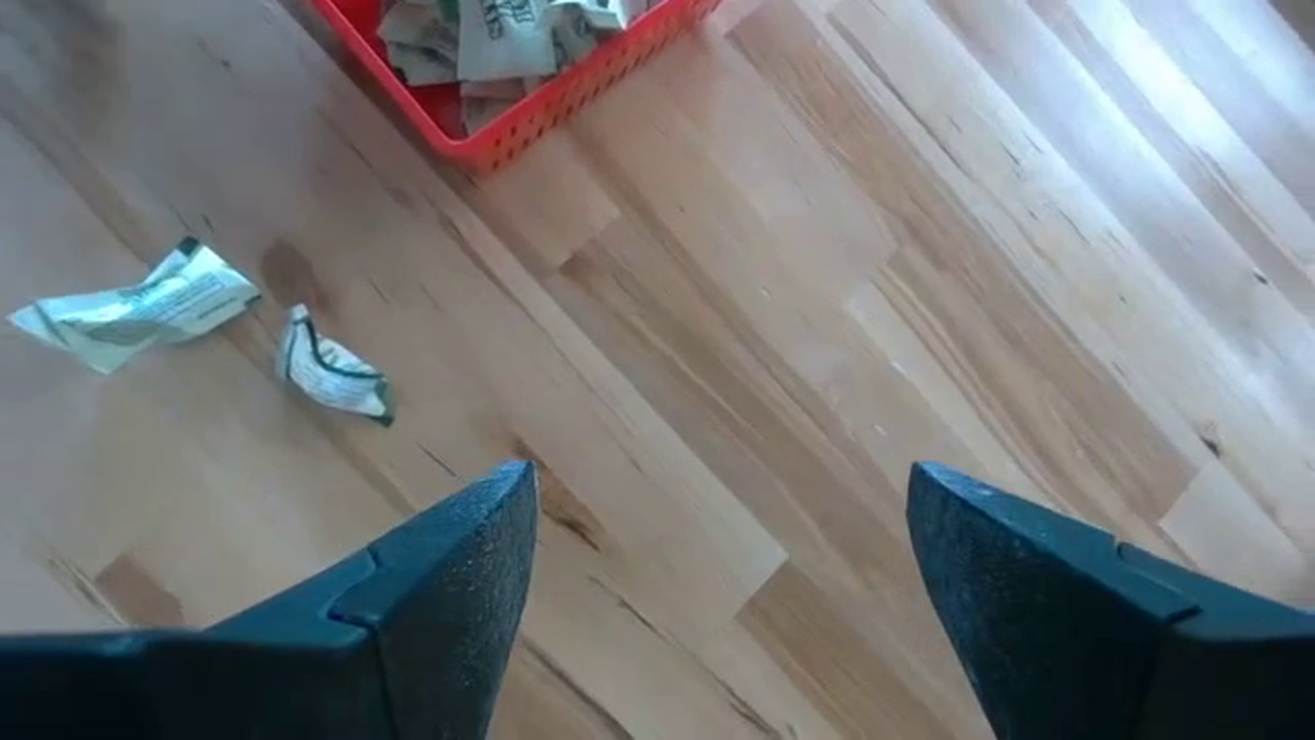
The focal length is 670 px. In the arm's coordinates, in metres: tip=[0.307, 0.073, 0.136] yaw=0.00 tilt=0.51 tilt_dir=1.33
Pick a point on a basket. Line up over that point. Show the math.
Basket: pixel (481, 153)
Going straight down, the gripper lands at: (642, 474)
Error right in the picture ≈ -0.060 m
Error up in the picture ≈ 0.106 m
Picture right, in the arm's axes = (cos(yaw), sin(yaw)) = (cos(0.00), sin(0.00)) = (1.000, 0.000)
Picture up, in the arm's axes = (-sin(yaw), cos(yaw)) = (0.000, 1.000)
Move = error right × picture right + error up × picture up = -0.060 × (1.000, 0.000) + 0.106 × (0.000, 1.000) = (-0.060, 0.106) m
Target = tip + move = (0.307, 0.073) + (-0.060, 0.106) = (0.247, 0.179) m
Distance to move = √((-0.060)² + 0.106²) = 0.122 m
Lined up already (within 0.02 m)? 0.122 ≥ 0.02, so no
